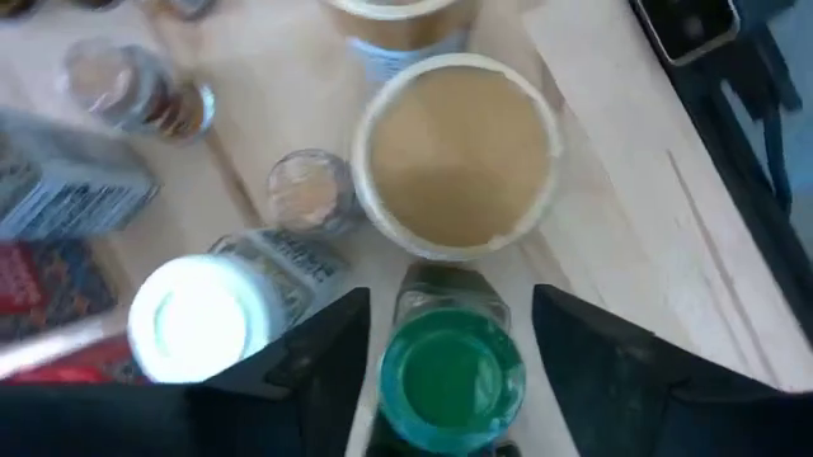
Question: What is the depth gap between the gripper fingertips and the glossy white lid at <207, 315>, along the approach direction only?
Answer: 1.1 cm

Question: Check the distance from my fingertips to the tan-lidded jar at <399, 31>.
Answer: 8.2 cm

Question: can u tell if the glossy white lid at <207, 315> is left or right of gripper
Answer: left

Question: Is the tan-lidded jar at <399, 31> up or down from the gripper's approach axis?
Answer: up

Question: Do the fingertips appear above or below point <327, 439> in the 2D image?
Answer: above

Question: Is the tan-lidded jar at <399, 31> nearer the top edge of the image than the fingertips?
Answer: yes

